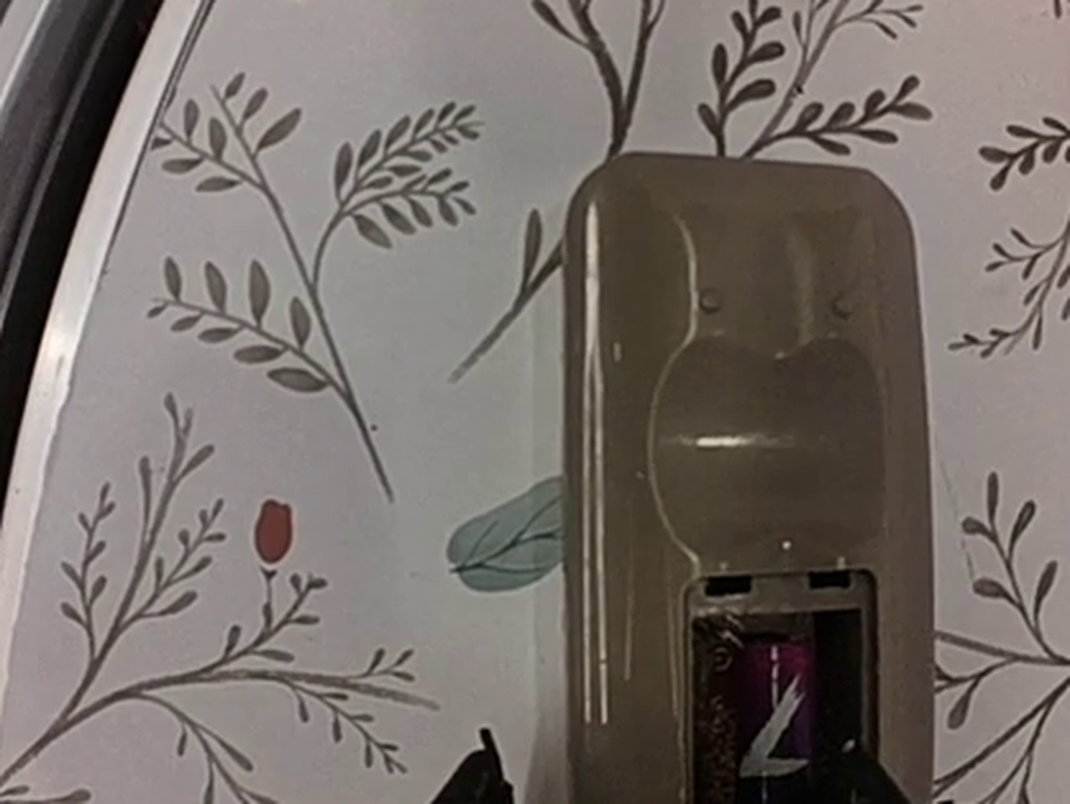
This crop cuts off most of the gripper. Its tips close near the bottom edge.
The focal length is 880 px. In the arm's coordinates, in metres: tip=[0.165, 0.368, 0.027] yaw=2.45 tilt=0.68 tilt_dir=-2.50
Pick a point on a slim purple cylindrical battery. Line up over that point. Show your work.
Slim purple cylindrical battery: pixel (779, 664)
Spot straight below the gripper: (665, 784)
Offset right in the image: about 0.013 m
Offset up in the image: about 0.014 m
Image right, in the arm's axes = (cos(yaw), sin(yaw)) = (cos(2.45), sin(2.45)) = (-0.770, 0.638)
Image up, in the arm's axes = (-sin(yaw), cos(yaw)) = (-0.638, -0.770)
Move = offset right * image right + offset up * image up = 0.013 * (-0.770, 0.638) + 0.014 * (-0.638, -0.770) = (-0.019, -0.002) m
Target = tip + move = (0.165, 0.368) + (-0.019, -0.002) = (0.146, 0.366) m
Length of the move = sqrt((-0.019)^2 + (-0.002)^2) = 0.019 m
Already lined up (within 0.02 m)? 0.019 < 0.02, so yes
